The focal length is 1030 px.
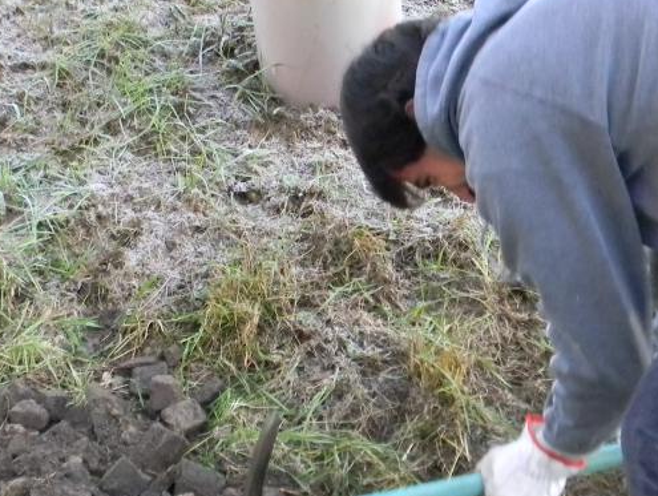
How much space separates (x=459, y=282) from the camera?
2761 mm

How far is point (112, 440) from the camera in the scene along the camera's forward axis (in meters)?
2.40

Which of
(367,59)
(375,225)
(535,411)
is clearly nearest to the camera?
(367,59)

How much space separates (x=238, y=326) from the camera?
2629 millimetres

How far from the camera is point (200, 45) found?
142 inches

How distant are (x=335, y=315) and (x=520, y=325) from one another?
0.48 metres

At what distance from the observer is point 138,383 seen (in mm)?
2540

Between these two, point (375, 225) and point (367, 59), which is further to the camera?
point (375, 225)

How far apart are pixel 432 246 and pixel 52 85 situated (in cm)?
144

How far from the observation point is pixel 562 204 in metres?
1.49

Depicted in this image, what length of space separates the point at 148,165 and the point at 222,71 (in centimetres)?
53

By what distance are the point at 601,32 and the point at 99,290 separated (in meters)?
1.74

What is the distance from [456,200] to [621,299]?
58.4 inches

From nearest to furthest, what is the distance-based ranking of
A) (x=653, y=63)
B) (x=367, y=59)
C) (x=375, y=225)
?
(x=653, y=63) < (x=367, y=59) < (x=375, y=225)

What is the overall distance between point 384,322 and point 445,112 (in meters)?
1.14

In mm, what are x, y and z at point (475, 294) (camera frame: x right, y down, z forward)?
(389, 124, 2695)

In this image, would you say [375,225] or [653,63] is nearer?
[653,63]

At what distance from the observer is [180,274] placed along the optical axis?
2808 mm

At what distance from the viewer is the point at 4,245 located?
2.88m

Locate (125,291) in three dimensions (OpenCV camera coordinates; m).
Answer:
(-0.54, 0.12, 2.77)

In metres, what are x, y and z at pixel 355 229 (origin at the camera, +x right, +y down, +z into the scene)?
(0.08, -0.05, 2.85)

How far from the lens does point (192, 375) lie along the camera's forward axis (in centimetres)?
258
